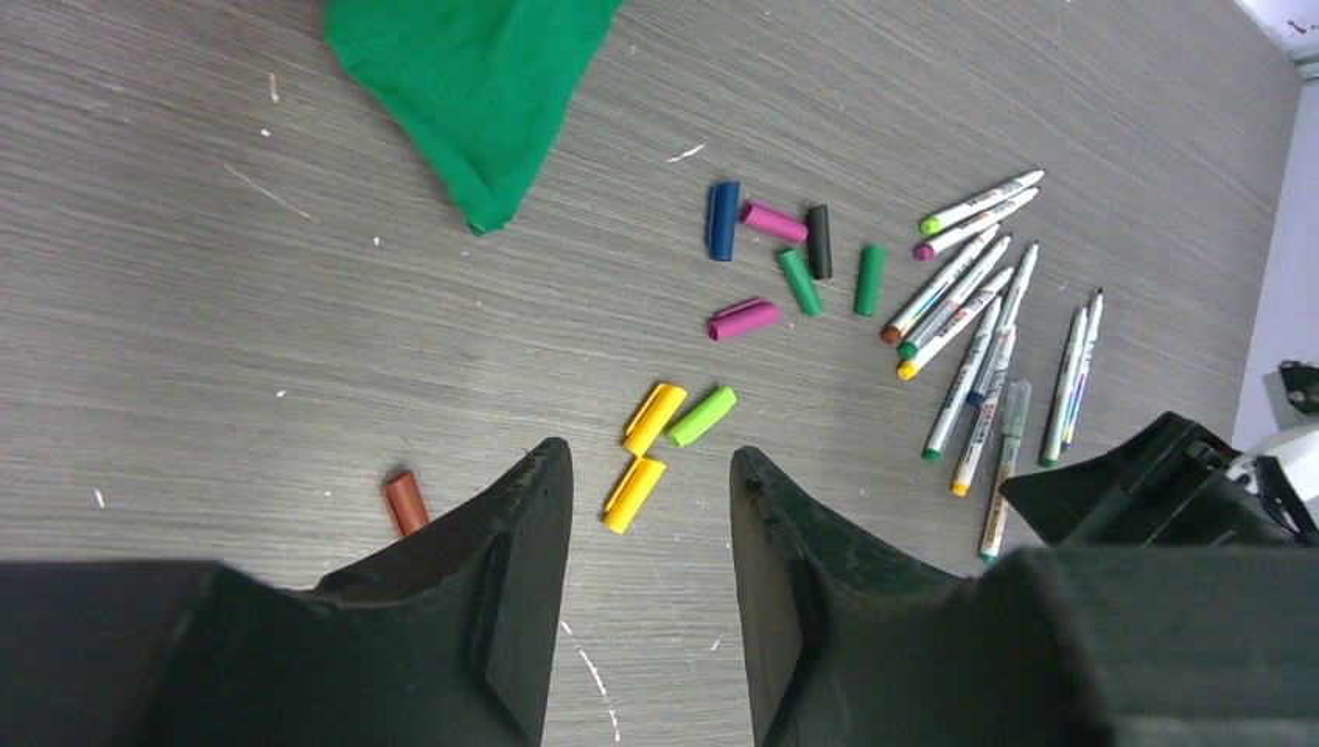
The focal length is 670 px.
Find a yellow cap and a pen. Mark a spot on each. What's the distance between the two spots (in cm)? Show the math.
Yellow cap: at (633, 489), depth ≈ 34.0 cm
Pen: at (1019, 392), depth ≈ 49.6 cm
Gap across the image ≈ 28.4 cm
Depth gap = 49.6 - 34.0 = 15.6 cm
Distance = √(gap across the image² + depth gap²) = √(28.4² + 15.6²) = 32.4 cm
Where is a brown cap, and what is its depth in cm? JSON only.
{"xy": [400, 490], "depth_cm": 28.5}
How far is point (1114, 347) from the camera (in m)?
0.55
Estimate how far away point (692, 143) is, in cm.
34.9
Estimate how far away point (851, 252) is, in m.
0.41
